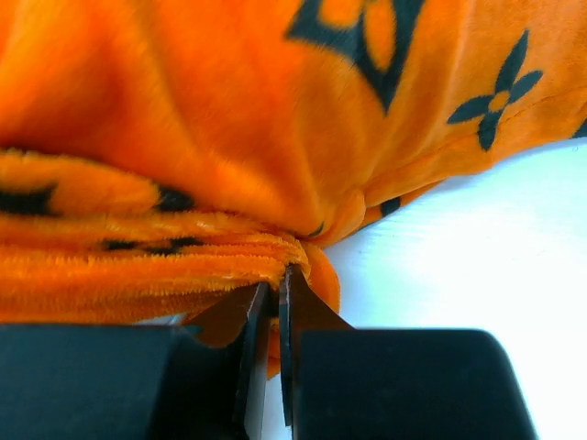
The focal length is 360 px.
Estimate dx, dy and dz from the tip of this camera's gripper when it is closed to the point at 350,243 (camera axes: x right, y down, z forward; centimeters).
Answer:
(4.6, -0.3, 8.8)

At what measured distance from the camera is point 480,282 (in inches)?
8.63

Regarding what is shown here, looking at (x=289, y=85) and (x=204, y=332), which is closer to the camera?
(x=204, y=332)

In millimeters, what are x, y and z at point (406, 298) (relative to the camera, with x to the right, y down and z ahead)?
(74, 48, 228)

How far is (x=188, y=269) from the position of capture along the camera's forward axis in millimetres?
122

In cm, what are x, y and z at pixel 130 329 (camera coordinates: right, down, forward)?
(-1.6, 1.0, 3.5)

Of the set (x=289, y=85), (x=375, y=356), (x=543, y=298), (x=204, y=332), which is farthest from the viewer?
(x=543, y=298)

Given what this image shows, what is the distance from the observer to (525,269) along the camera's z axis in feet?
0.703

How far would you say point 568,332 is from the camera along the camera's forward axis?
20.5 centimetres

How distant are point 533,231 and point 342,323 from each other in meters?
0.191

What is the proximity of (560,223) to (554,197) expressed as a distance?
0.016m

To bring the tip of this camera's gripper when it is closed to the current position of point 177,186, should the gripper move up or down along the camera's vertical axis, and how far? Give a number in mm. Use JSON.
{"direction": "up", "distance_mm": 29}

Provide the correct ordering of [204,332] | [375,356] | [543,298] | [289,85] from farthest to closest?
[543,298], [289,85], [204,332], [375,356]

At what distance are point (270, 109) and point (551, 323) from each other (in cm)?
20.7

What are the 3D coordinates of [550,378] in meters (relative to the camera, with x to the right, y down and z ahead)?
(0.150, 0.090, 0.202)

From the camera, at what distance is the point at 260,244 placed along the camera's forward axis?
13.5 cm

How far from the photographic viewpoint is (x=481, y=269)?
8.65 inches

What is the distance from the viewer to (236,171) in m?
0.130

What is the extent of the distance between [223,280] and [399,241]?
0.144m

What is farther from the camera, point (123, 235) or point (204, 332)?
point (123, 235)

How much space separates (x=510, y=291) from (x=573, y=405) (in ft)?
0.230

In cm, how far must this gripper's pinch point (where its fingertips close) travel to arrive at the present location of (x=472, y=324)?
14.3

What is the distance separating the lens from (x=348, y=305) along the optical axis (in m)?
0.232

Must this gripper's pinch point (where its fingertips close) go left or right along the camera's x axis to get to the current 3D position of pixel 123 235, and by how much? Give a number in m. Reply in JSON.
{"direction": "left", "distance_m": 0.051}

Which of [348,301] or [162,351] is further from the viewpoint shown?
[348,301]

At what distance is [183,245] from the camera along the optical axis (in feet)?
0.427

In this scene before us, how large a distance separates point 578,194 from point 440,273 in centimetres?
9.3
